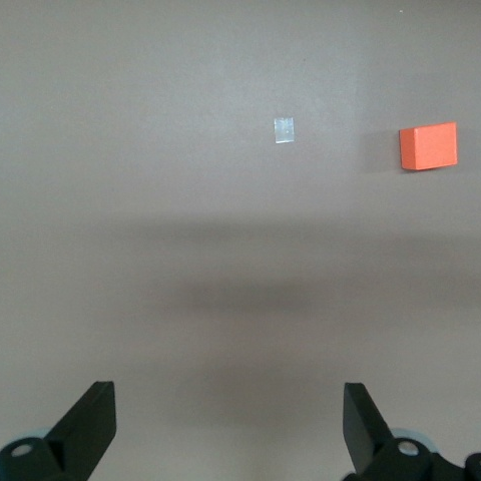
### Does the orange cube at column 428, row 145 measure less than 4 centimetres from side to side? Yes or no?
No.

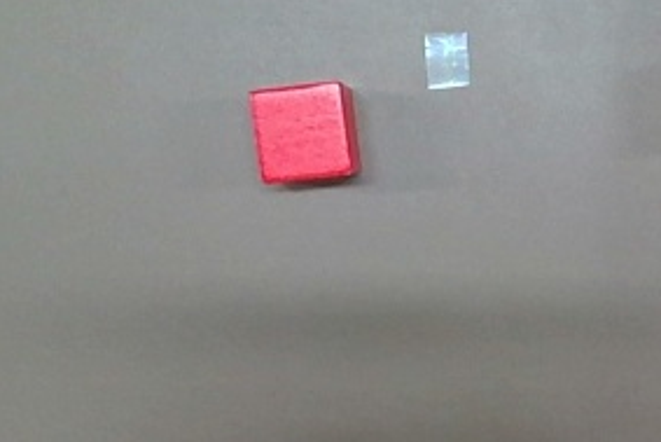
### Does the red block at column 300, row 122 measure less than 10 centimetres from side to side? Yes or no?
Yes.

